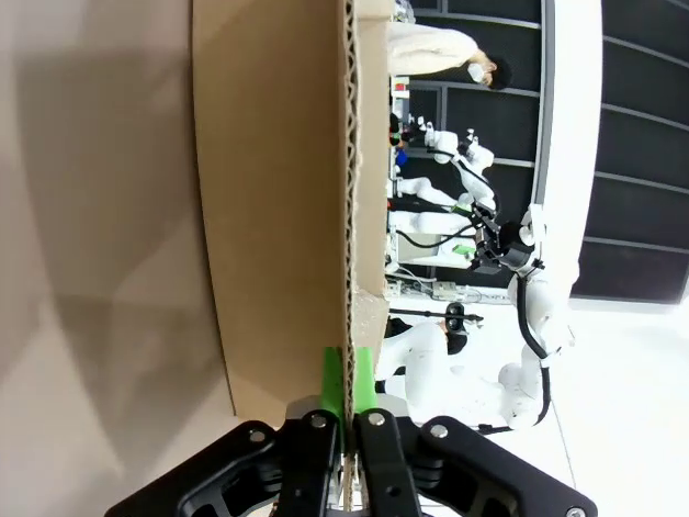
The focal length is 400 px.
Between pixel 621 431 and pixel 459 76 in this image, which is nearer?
pixel 621 431

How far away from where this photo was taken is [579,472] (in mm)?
2678

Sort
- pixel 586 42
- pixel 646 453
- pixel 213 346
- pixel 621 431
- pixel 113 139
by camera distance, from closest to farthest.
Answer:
pixel 113 139 < pixel 213 346 < pixel 646 453 < pixel 621 431 < pixel 586 42

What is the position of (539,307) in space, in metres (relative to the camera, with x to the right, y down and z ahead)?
(0.406, 0.102, 0.758)

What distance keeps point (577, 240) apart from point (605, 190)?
753mm

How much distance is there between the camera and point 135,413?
0.18 m

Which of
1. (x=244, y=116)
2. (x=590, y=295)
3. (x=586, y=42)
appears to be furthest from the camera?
(x=590, y=295)

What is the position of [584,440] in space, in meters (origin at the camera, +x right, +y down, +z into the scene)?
(2.240, 1.687, 2.962)

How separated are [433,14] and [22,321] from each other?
16.093 feet

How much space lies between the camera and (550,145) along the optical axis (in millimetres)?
4141

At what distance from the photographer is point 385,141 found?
0.51 m

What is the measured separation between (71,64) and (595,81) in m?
4.97

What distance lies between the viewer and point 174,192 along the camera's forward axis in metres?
0.21

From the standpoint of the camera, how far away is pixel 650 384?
3.38 metres

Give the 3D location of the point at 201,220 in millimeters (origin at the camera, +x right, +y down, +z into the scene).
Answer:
(-88, -24, 234)

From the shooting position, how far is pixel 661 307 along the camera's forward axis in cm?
446.9

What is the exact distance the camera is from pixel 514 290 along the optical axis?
828 mm

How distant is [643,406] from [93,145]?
4.72 metres

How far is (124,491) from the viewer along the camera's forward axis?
164 mm

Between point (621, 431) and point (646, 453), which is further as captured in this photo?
point (621, 431)

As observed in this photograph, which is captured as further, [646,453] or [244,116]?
[646,453]

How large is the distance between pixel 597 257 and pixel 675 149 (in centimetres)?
183.1

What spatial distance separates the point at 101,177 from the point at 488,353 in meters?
4.61
